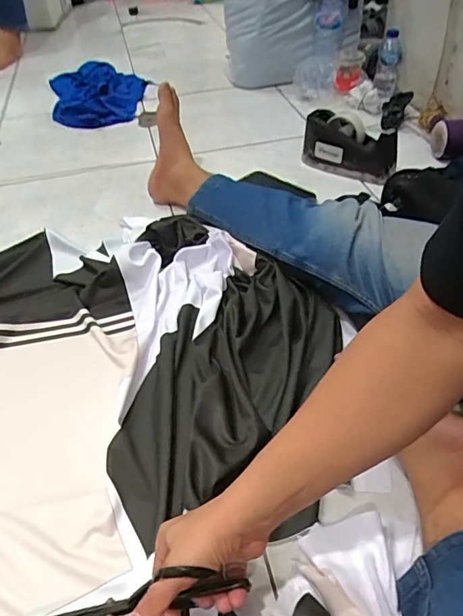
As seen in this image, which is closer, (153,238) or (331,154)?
(153,238)

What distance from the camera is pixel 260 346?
69.5cm

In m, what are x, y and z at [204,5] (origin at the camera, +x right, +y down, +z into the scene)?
(-0.116, -1.286, 2.055)

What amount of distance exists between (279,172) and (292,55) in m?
0.490

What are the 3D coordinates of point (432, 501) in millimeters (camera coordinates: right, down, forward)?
(196, 188, 472)

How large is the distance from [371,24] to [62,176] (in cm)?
151.3

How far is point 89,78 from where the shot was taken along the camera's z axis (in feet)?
4.996

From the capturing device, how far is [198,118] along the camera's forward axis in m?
1.268

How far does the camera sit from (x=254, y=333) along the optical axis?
692 mm

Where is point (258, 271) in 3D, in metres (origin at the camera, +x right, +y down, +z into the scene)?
(0.043, -0.056, 0.757)

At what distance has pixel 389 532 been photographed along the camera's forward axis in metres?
0.487

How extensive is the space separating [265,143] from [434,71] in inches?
16.97

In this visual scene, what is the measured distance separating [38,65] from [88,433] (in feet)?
5.860

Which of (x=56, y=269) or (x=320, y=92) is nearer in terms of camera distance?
(x=56, y=269)

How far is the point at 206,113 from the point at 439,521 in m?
1.127

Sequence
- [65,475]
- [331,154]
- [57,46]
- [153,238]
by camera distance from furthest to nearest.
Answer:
[57,46] → [331,154] → [153,238] → [65,475]

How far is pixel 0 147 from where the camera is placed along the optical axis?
123.2 cm

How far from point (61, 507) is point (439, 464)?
400mm

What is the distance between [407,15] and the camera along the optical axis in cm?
116.6

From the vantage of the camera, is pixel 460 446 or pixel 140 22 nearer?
pixel 460 446

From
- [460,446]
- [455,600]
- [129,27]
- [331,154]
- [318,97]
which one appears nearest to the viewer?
[455,600]

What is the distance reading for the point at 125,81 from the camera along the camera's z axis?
1.601 metres

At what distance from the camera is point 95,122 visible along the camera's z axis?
55.17 inches
